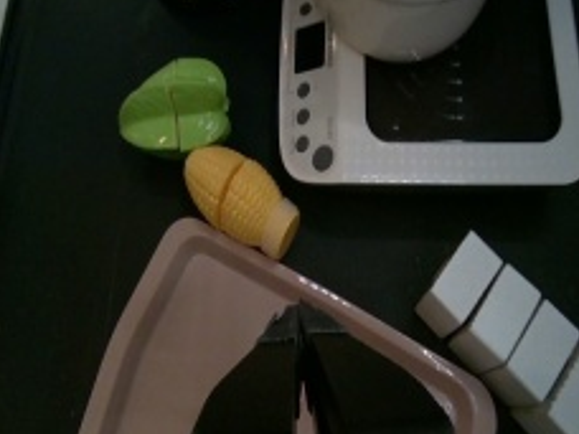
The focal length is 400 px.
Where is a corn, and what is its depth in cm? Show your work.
Location: (234, 194)
Endpoints: (185, 167), (296, 229)
Span in the image = sqrt((296 - 185)**2 + (229 - 167)**2) = 127 px
Real span ~ 7.7 cm
Depth = focal length * real span / span in the image = 400 * 7.7 / 127 = 24.3 cm
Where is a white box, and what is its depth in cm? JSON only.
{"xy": [468, 275], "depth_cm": 21.0}
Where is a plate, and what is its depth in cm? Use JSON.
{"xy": [204, 300], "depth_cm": 25.8}
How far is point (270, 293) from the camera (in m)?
0.25
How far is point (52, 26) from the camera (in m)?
0.33
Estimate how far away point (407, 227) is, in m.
0.26
